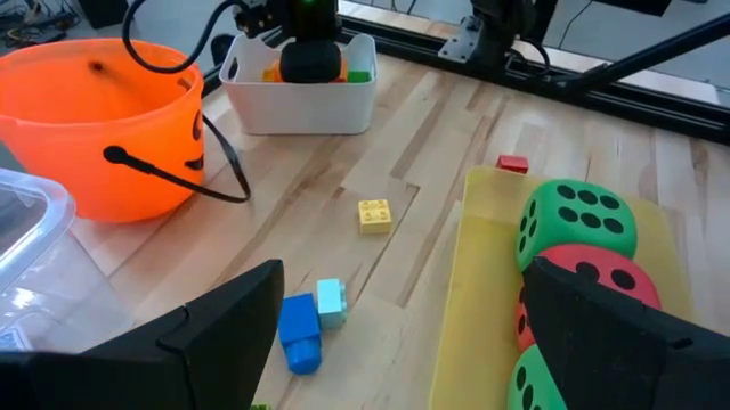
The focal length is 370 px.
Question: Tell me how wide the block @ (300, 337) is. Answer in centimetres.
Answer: approximately 3.2 centimetres

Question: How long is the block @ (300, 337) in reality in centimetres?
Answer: approximately 6.2 centimetres

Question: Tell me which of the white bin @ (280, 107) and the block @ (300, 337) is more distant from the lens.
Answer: the white bin

